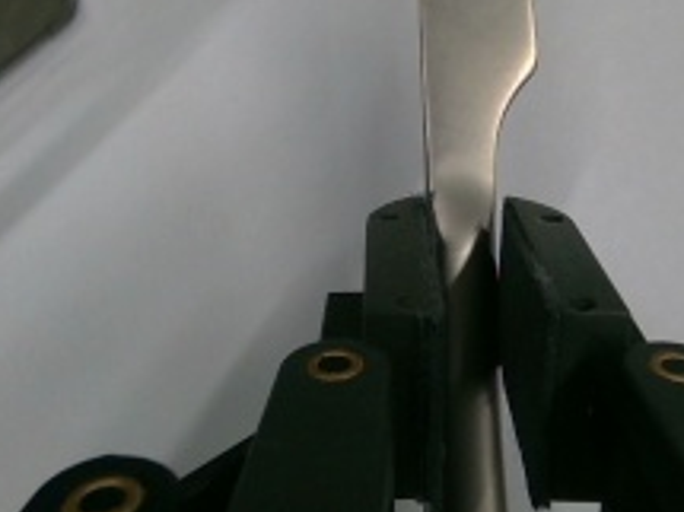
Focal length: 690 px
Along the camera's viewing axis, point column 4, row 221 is 149 millimetres out.
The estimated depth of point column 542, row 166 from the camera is 153 millimetres.
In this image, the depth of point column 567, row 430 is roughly 74 millimetres.
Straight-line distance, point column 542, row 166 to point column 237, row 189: 68 millimetres.
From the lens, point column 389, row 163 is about 154 millimetres away.
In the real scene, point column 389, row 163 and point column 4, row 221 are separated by 82 millimetres, point to point.
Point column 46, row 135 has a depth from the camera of 159 millimetres.
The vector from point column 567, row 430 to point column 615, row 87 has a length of 116 millimetres.
